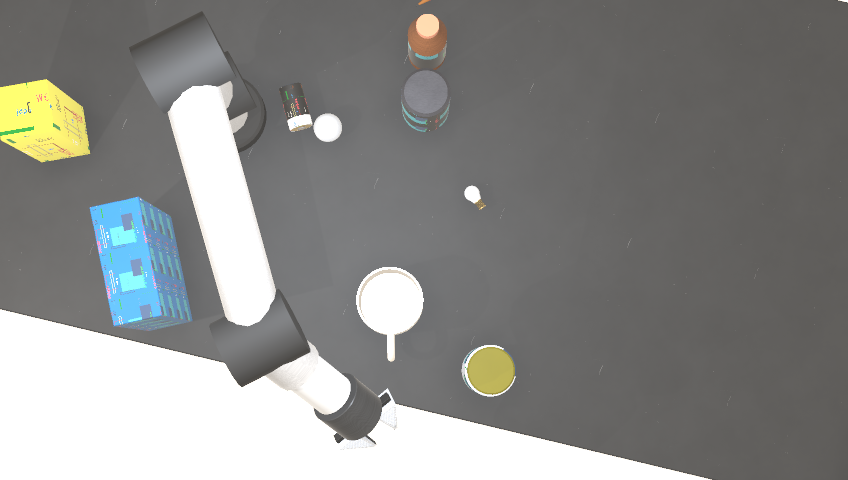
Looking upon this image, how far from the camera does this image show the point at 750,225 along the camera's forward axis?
1898 mm

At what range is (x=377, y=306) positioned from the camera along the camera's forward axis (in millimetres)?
1881

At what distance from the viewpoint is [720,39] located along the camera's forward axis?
1923 mm

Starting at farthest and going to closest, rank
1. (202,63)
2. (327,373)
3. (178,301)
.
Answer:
1. (178,301)
2. (327,373)
3. (202,63)

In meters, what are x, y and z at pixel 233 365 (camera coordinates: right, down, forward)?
(-0.215, 0.142, 1.527)

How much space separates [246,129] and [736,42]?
0.704 meters

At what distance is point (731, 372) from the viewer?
1879mm

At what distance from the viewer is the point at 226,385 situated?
258.2cm

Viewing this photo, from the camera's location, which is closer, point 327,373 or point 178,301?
point 327,373

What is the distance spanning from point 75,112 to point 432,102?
1.623ft

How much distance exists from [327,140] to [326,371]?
1.315 feet

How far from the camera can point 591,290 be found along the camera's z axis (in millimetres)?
1889

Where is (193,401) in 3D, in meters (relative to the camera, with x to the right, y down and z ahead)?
(-0.440, 0.308, 2.578)

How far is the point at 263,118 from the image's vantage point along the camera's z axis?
6.160ft

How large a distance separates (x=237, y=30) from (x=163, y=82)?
19.01 inches

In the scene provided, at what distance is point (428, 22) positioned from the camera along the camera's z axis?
5.768 feet

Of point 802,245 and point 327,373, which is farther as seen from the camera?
point 802,245
